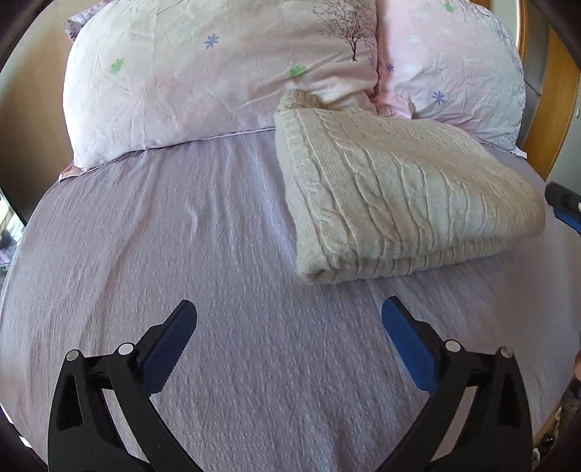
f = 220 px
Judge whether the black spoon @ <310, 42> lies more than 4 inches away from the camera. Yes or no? I can't find the black spoon in this picture.
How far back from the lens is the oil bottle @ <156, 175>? I can't find the oil bottle in this picture.
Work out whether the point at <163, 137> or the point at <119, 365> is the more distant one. The point at <163, 137> is deeper.
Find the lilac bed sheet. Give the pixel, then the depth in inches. <181, 254>, 5.9 inches
